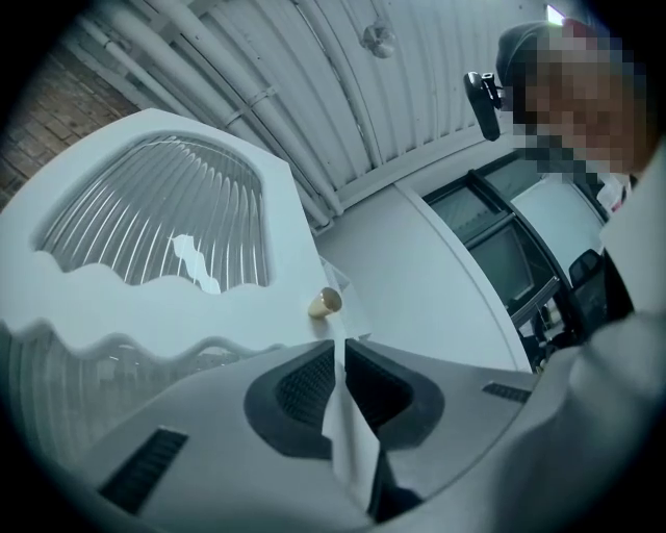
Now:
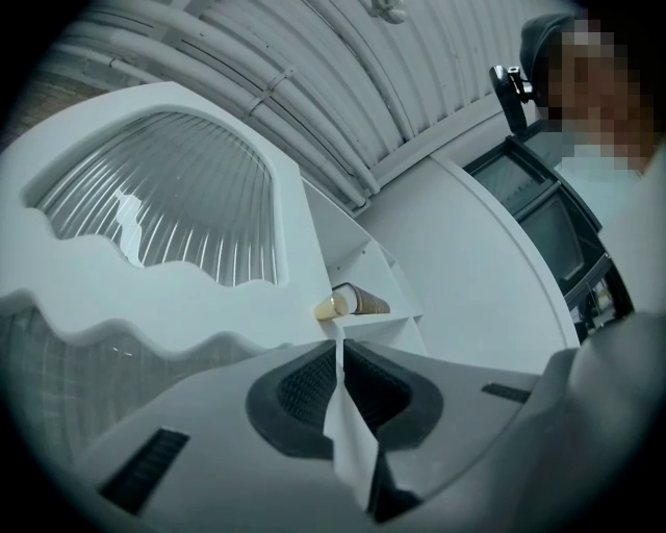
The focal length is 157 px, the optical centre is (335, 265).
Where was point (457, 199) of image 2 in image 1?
[413, 226]
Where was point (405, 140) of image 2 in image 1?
[373, 166]
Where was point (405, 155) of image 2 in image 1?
[371, 181]
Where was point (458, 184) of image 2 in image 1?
[415, 212]
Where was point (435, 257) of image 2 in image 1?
[388, 279]
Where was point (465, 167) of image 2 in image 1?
[425, 196]
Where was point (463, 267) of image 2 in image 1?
[413, 289]
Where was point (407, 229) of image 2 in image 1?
[365, 251]
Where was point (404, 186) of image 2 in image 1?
[366, 210]
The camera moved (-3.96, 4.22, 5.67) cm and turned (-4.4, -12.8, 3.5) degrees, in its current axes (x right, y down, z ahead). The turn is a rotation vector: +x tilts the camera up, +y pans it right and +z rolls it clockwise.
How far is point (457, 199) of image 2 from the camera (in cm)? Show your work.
In image 1: (413, 226)
Lens distortion: too large to triangulate
Estimated depth ≈ 95.4 cm
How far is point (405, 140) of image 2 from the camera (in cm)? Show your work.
In image 1: (373, 166)
Lens distortion: too large to triangulate
Estimated depth ≈ 122.0 cm
